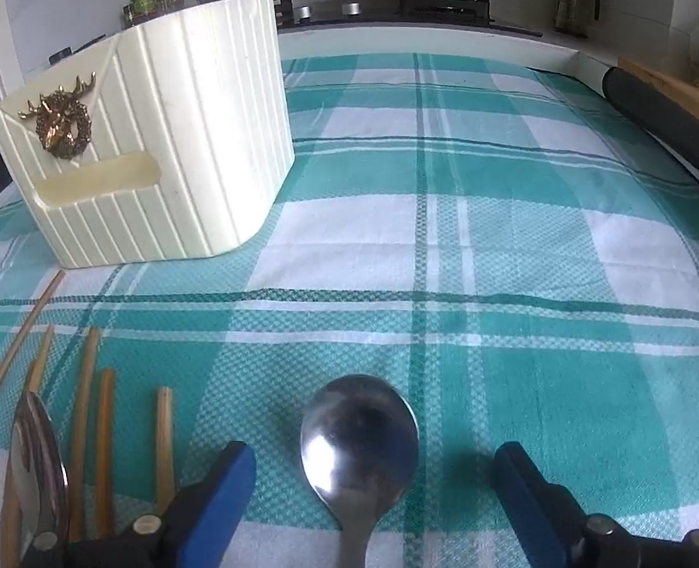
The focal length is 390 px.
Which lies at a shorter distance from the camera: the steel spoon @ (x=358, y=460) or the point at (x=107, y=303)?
The steel spoon @ (x=358, y=460)
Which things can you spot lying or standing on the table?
spoons, wooden sticks, a cream container
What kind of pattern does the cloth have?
checked plaid
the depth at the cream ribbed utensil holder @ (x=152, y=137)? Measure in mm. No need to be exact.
146 mm
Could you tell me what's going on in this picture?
A gripper's dark fingertips reach toward a metal spoon on a checked cloth, with thin wooden sticks and a cream ribbed container to the left.
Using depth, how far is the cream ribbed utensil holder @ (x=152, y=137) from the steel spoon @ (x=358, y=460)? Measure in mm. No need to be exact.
153 mm
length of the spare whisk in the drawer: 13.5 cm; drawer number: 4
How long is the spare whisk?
13.5 cm
